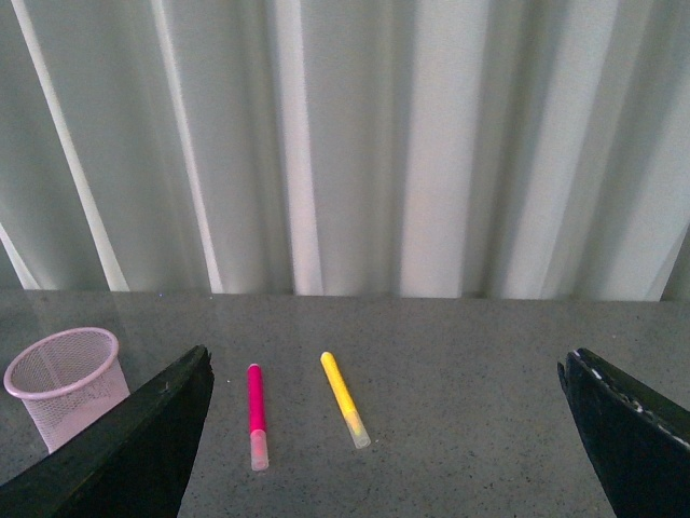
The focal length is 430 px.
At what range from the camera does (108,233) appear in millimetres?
609

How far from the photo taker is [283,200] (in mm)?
626

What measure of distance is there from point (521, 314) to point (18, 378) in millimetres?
588

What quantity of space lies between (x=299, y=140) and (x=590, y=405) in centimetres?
49.7

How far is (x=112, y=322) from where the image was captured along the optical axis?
60.6 cm

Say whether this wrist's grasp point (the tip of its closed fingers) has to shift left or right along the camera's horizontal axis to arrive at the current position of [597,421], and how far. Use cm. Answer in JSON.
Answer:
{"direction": "right", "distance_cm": 4.4}

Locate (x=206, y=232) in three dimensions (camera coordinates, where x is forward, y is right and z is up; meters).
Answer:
(0.613, -0.199, 0.045)

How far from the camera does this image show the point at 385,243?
2.194 ft

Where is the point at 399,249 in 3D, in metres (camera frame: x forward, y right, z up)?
(0.647, 0.081, 0.022)

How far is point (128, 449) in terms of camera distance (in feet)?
0.226

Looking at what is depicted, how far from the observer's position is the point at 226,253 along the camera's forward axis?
637 millimetres

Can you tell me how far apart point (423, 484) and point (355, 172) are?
382mm

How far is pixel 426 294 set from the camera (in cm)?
66.2

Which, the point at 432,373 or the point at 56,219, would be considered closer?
the point at 432,373

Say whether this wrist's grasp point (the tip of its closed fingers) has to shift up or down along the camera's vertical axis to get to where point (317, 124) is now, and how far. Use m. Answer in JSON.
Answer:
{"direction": "up", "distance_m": 0.192}

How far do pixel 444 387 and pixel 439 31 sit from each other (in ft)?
1.311

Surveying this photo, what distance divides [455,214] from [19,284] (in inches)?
27.25

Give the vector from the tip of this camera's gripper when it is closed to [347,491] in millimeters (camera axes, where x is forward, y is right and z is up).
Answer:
(277, -6, -178)

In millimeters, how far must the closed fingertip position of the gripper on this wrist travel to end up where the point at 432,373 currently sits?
430

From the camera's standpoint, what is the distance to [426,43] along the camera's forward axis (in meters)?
0.486

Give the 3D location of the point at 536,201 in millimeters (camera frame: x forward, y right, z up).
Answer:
(576, 257, 85)

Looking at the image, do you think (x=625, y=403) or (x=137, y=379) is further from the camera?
(x=137, y=379)

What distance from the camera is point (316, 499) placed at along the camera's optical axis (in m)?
0.371

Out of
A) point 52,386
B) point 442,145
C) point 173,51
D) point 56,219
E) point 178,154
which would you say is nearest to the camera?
point 52,386

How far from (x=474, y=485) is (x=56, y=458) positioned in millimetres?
392

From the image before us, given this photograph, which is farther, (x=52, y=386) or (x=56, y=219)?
(x=56, y=219)

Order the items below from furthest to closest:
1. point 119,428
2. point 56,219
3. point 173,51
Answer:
point 56,219 > point 173,51 > point 119,428
